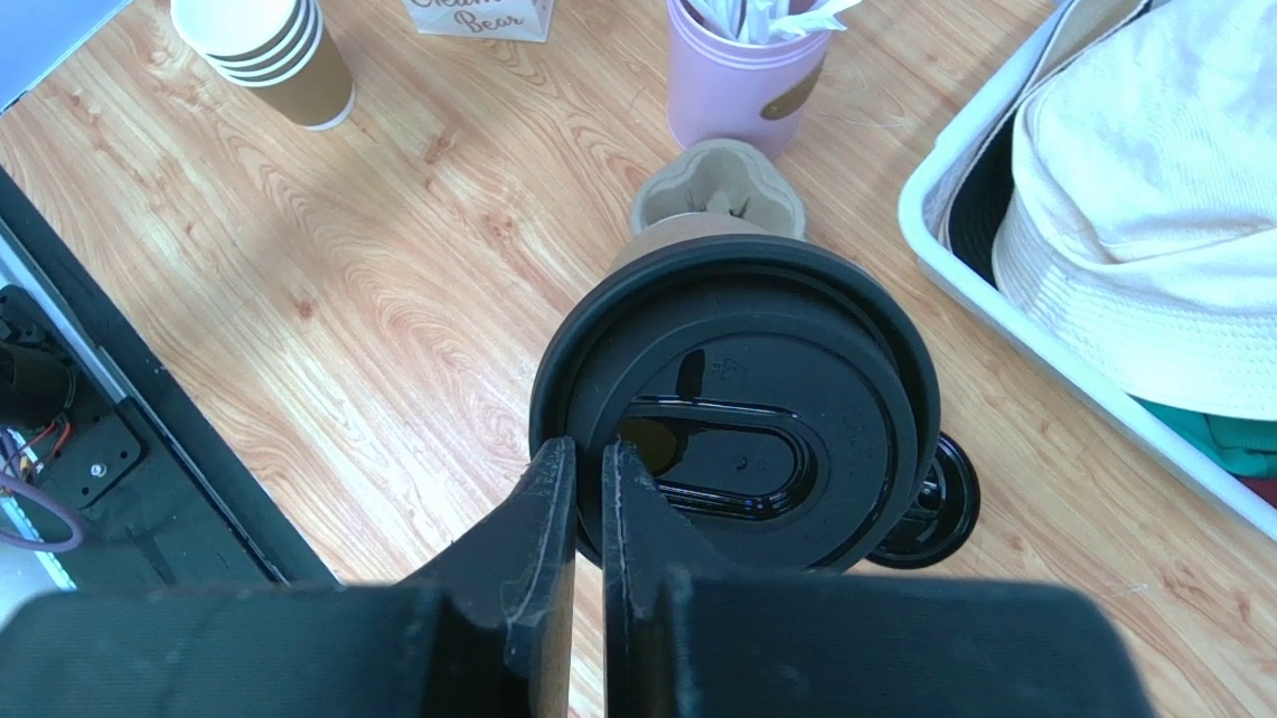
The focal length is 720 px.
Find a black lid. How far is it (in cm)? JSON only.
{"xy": [736, 356], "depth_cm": 14.4}
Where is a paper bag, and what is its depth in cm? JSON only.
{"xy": [488, 3], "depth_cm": 55.7}
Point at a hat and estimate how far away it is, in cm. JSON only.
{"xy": [1155, 233], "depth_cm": 36.3}
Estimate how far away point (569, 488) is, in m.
0.112
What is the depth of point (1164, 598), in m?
0.475
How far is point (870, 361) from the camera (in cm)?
14.1
